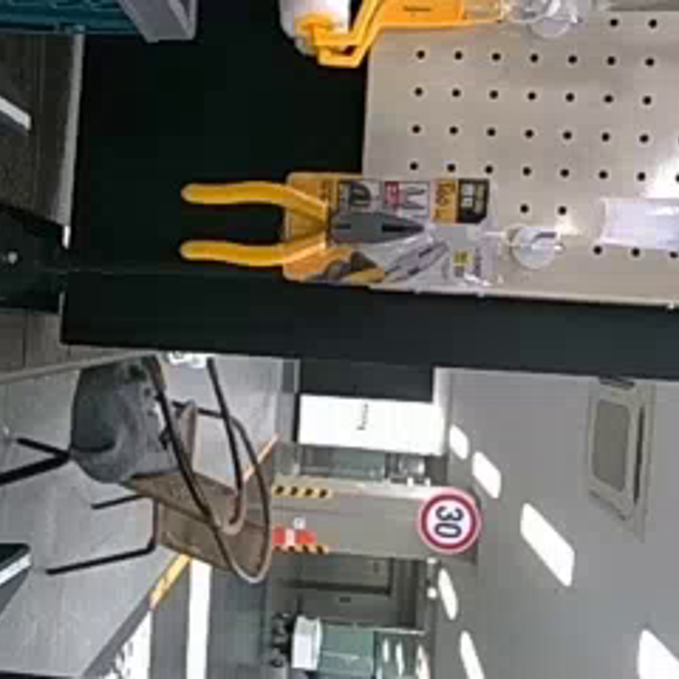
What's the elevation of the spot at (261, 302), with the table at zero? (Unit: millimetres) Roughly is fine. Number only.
183
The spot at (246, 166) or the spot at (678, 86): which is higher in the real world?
spot at (678, 86)
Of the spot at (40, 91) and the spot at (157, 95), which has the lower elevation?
spot at (40, 91)
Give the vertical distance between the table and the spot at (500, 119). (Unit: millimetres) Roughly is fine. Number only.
370
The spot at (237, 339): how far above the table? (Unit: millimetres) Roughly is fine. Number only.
164
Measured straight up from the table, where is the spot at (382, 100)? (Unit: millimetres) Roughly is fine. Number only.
279
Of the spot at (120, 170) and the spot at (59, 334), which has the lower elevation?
spot at (59, 334)
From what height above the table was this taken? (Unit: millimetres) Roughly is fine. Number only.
296
